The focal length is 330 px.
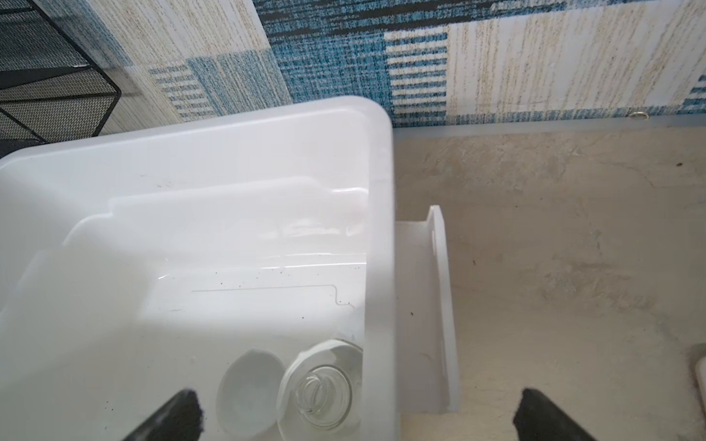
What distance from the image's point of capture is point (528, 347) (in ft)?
0.875

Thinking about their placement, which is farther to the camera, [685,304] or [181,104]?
[181,104]

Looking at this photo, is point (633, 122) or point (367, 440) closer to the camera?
point (367, 440)

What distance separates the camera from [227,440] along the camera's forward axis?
284 mm

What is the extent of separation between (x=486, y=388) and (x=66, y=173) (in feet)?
1.273

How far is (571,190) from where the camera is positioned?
33.0 cm

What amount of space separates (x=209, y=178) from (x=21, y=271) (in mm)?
173

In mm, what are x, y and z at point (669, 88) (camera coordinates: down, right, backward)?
(-134, 343, -350)

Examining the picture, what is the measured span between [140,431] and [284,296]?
264mm

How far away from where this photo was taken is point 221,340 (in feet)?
1.079

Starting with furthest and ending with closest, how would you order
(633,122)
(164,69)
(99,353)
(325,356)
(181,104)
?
1. (181,104)
2. (164,69)
3. (633,122)
4. (99,353)
5. (325,356)

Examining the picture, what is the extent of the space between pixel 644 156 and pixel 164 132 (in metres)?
0.445

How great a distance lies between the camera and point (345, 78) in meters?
0.422

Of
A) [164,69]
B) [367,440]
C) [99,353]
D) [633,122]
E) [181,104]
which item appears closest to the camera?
[367,440]

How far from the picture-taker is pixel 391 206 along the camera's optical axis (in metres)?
0.160

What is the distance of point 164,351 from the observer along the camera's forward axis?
338 millimetres

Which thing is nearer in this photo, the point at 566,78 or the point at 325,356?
the point at 325,356

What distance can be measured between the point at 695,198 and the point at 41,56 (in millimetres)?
798

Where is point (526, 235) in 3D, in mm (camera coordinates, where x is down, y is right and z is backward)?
(14, 170, -316)

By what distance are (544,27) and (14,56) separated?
698 millimetres

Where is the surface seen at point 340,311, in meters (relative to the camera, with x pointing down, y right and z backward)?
(0.083, -0.012, -0.316)

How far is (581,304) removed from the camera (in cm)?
27.4

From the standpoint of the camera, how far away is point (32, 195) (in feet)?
0.921
